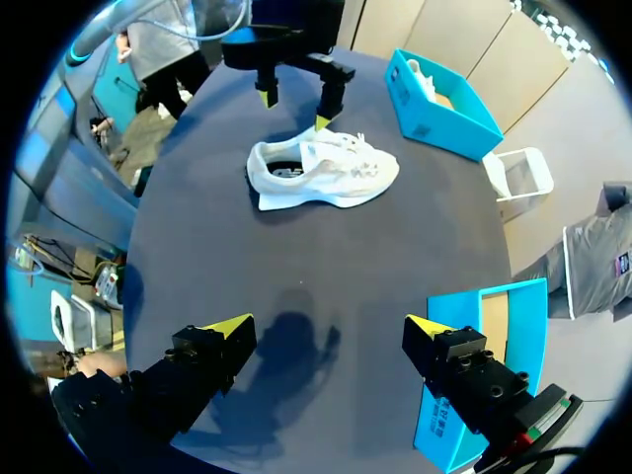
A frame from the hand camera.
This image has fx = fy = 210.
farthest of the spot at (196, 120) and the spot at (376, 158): spot at (196, 120)
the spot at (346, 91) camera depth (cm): 51
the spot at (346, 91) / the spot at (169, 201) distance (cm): 57
